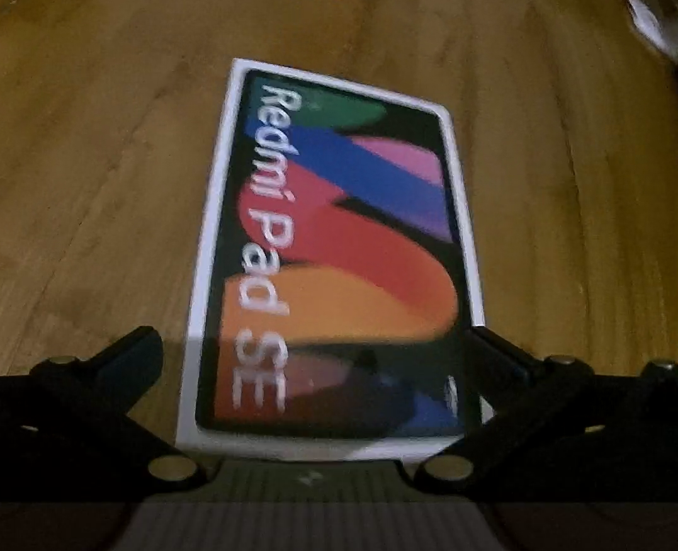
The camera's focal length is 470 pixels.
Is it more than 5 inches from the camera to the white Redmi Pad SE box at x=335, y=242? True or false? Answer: true
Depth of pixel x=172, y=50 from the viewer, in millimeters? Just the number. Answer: 345
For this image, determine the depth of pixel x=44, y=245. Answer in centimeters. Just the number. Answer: 25.0
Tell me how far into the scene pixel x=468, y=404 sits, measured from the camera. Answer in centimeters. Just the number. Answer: 26.9
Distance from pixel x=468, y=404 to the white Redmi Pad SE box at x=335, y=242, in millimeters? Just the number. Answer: 128
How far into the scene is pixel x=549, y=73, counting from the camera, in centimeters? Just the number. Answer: 53.1
